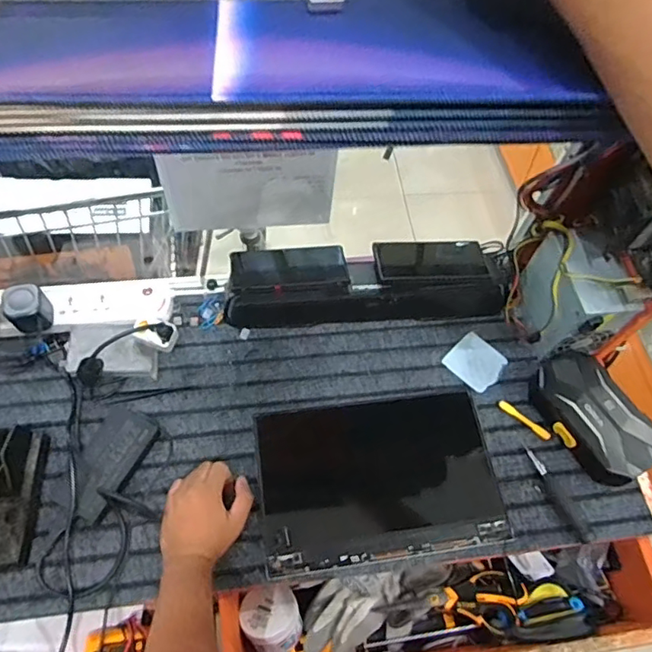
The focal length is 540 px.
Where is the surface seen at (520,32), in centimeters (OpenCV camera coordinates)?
(11.1, -16.8, 30.8)

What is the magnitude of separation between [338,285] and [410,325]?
6.11 inches

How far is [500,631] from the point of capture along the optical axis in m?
0.71

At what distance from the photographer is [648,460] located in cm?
72.5

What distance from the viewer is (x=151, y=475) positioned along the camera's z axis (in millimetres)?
716

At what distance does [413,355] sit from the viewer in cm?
82.9

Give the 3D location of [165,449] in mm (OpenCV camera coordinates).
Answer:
(-219, 168, 733)

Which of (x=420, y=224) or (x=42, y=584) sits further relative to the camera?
(x=420, y=224)

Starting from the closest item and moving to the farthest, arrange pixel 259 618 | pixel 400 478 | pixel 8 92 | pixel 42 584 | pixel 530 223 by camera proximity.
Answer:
pixel 8 92 → pixel 42 584 → pixel 259 618 → pixel 530 223 → pixel 400 478

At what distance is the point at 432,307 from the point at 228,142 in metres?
0.56

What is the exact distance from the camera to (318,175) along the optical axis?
2.258 feet

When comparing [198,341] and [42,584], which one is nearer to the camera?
[42,584]

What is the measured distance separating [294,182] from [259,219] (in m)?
0.09

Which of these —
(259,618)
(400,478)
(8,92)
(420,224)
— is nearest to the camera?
(8,92)

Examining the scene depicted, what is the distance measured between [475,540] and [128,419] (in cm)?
48.5

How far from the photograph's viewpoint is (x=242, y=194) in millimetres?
701

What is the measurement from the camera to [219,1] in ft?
0.95

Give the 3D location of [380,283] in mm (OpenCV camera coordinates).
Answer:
(80, -63, 794)

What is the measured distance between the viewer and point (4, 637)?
0.69 metres

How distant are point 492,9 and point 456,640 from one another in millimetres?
758

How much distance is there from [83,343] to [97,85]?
22.66 inches

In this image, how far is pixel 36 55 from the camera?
26.9 cm

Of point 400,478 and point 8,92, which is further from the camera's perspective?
point 400,478
